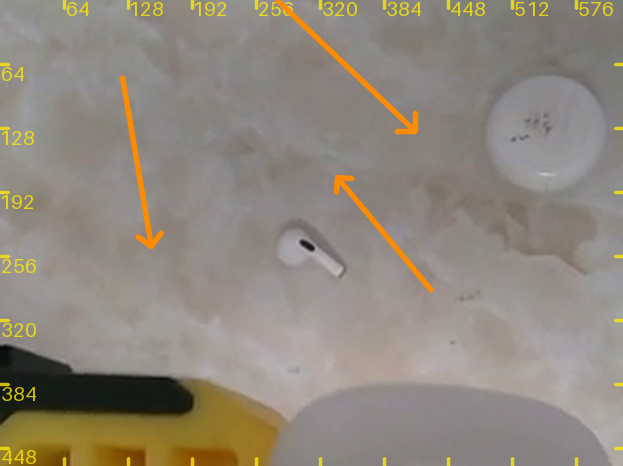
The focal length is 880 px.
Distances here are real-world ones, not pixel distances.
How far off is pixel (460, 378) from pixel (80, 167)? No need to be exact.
217 millimetres.
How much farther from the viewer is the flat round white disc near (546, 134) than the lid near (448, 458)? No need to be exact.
267 millimetres.
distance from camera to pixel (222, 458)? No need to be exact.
127 millimetres.
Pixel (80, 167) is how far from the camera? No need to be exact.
447 millimetres.
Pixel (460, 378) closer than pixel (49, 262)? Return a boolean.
True
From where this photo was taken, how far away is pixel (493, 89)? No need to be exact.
400 millimetres.
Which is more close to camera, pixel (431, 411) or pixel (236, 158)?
Pixel (431, 411).
